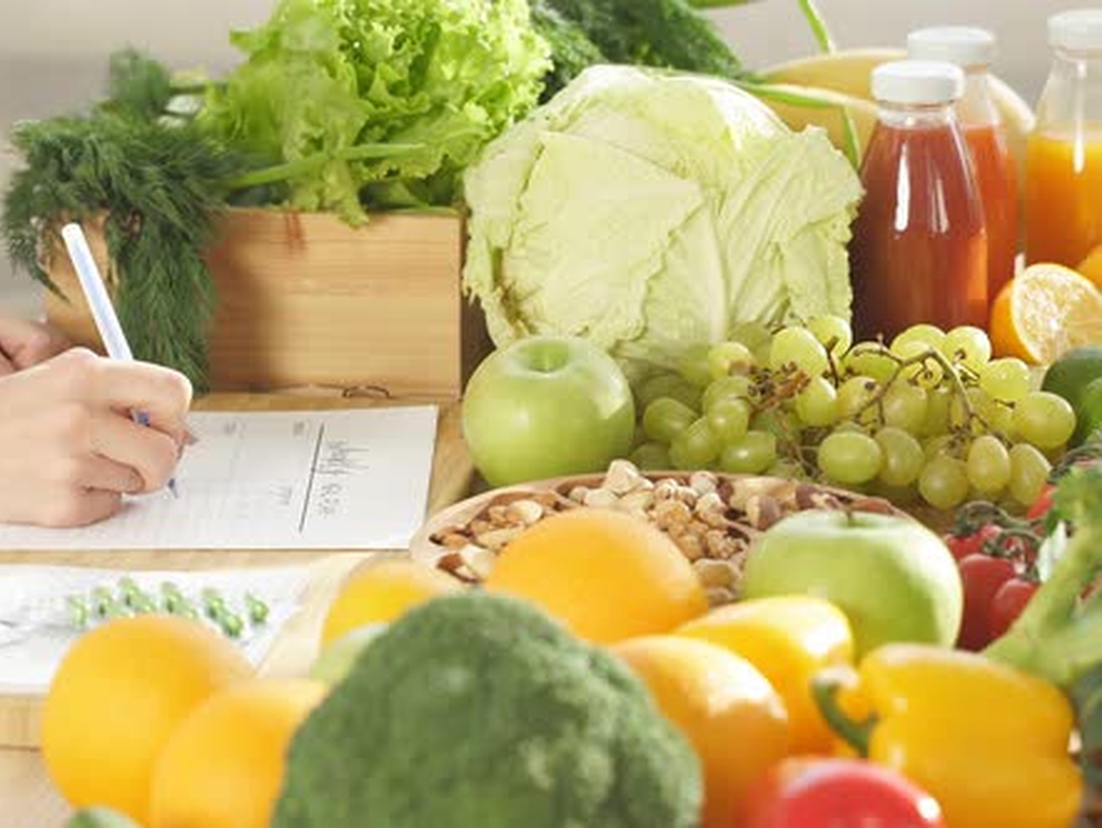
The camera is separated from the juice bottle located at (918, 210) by 5ft.
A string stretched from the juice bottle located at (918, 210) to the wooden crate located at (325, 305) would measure 1ft.
